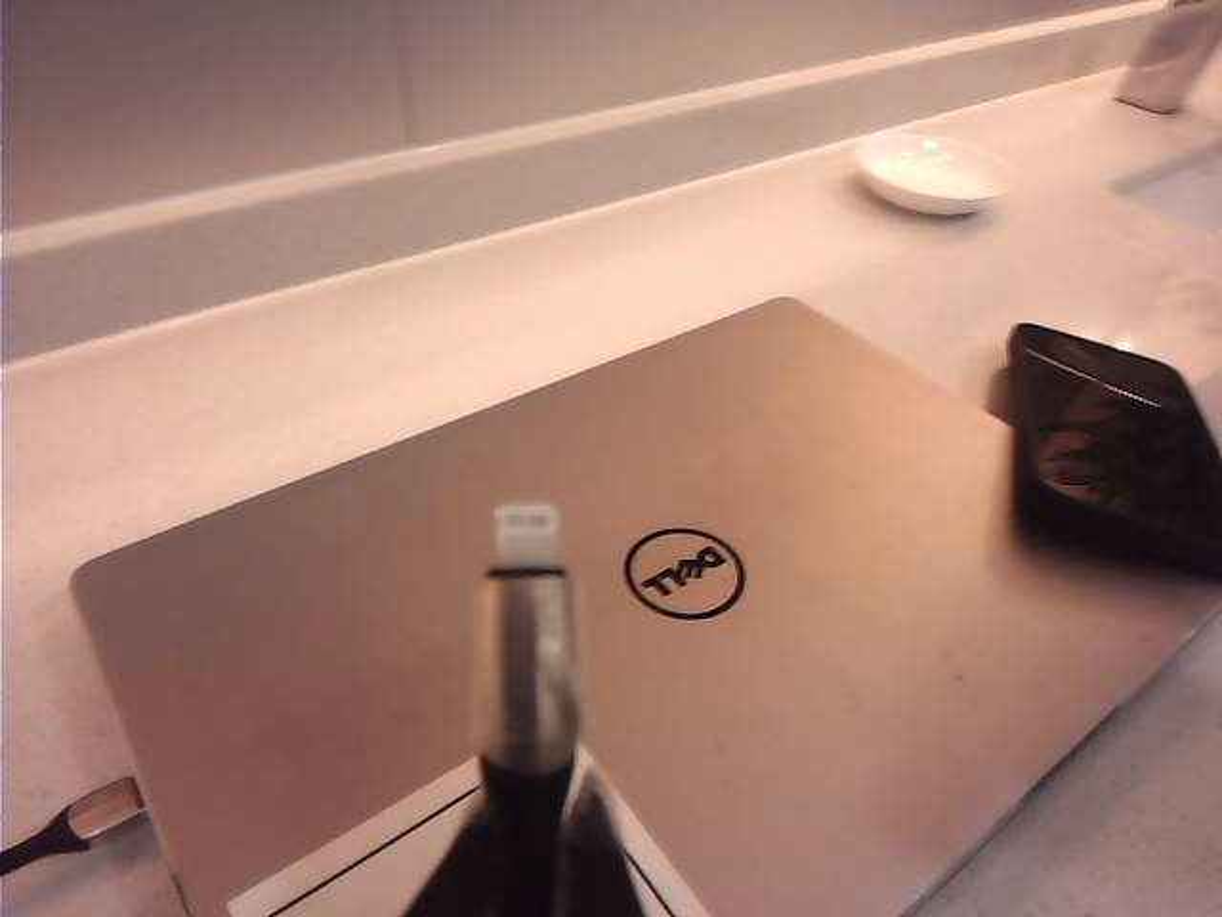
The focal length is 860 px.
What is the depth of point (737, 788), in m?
0.23
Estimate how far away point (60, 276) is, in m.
0.38
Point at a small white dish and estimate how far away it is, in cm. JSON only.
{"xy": [930, 170], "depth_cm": 59.4}
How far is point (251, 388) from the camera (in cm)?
38.3
